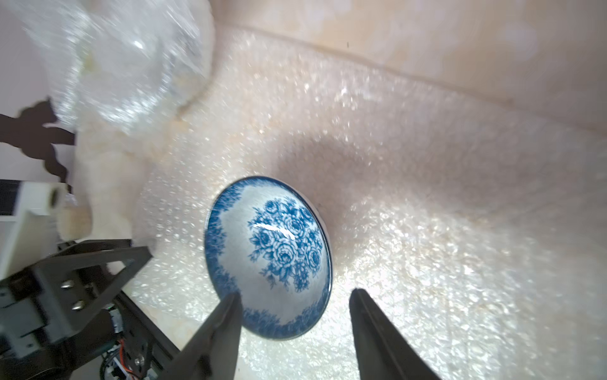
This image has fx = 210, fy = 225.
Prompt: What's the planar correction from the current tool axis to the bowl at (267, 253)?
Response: It's 3 cm left and 6 cm down.

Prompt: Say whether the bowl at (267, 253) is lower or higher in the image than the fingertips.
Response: The bowl at (267, 253) is higher in the image.

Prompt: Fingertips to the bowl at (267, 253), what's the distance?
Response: I'd put it at 11 cm.

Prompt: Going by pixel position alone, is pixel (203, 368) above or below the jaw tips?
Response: Pixel (203, 368) appears below the jaw tips in the photo.

